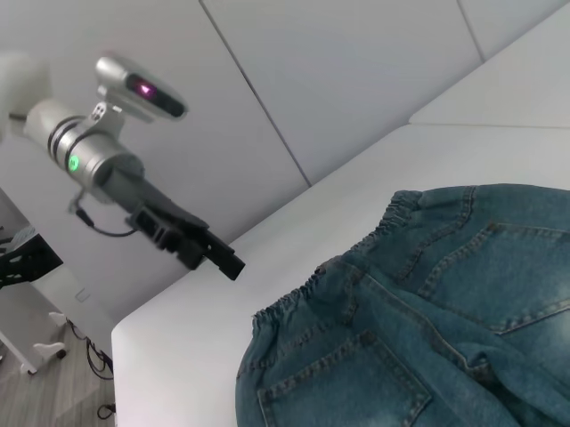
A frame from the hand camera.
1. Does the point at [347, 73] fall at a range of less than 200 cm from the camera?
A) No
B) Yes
B) Yes
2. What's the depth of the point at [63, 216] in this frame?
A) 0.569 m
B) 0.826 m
B) 0.826 m
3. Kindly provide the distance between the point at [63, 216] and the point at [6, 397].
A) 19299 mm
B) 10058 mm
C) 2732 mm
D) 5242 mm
C) 2732 mm
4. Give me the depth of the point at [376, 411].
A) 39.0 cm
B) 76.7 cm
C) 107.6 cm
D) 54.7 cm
A) 39.0 cm
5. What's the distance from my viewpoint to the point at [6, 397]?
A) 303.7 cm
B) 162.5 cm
A) 303.7 cm
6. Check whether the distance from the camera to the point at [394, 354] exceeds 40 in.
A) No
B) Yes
A) No
